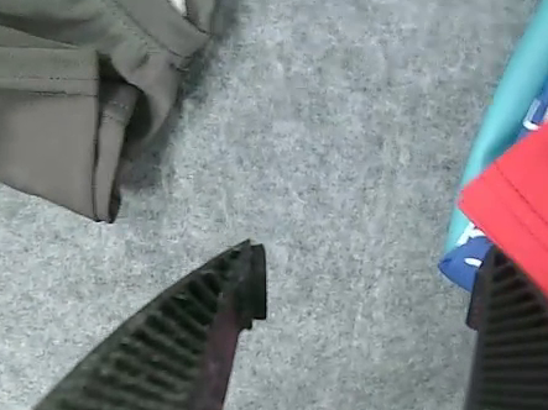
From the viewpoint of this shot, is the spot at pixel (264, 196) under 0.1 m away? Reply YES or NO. NO
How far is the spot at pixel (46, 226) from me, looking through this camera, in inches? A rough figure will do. It's about 11 in away.
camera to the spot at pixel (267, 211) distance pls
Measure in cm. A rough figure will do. It's roughly 26 cm from the lens.
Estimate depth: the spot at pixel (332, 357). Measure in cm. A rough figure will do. 28 cm or so.
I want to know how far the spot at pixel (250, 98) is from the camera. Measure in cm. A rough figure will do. It's about 25 cm away.
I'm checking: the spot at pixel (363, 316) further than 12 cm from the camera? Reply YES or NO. YES
